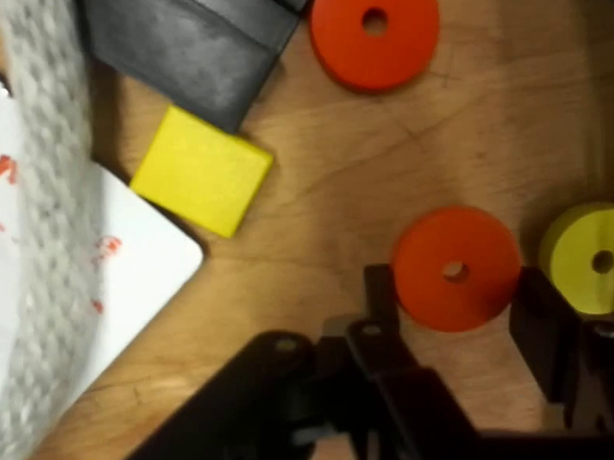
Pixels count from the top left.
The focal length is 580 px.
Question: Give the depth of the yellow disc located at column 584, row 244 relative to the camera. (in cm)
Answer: Maybe 17.4 centimetres.

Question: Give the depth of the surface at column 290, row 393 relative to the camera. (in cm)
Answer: Maybe 11.1 centimetres.

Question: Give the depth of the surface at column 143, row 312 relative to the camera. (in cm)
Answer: Maybe 17.9 centimetres.

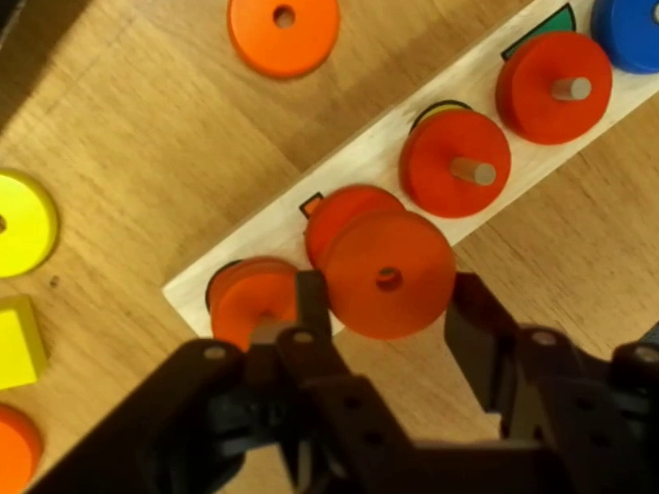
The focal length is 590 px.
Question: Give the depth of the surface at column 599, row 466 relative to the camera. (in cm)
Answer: Maybe 8.4 centimetres.

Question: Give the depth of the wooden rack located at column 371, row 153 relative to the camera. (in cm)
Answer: Maybe 20.4 centimetres.

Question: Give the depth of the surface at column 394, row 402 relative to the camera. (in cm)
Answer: Maybe 24.4 centimetres.

